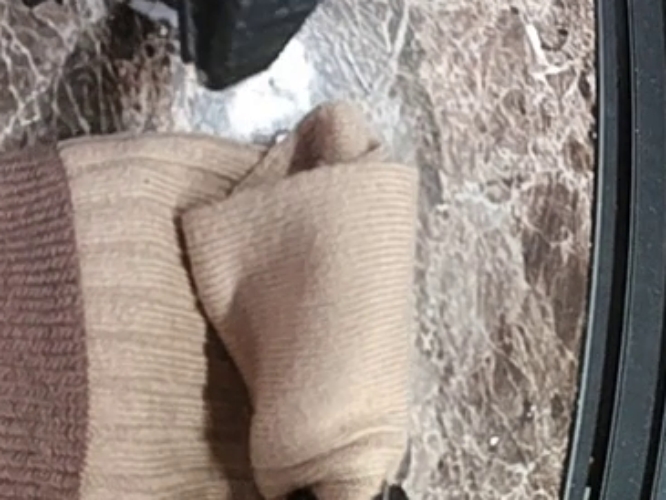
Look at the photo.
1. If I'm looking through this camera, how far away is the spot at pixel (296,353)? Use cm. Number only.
8.9
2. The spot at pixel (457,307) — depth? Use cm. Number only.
13.4
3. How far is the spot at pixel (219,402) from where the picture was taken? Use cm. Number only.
9.6
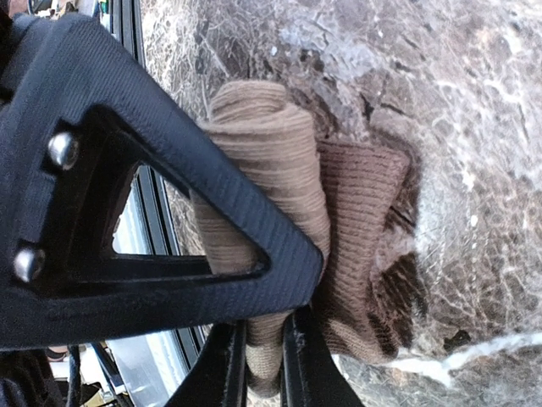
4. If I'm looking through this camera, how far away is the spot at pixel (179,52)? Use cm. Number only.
13.8
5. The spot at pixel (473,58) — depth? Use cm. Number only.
4.8
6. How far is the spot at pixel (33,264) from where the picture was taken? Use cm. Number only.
4.4
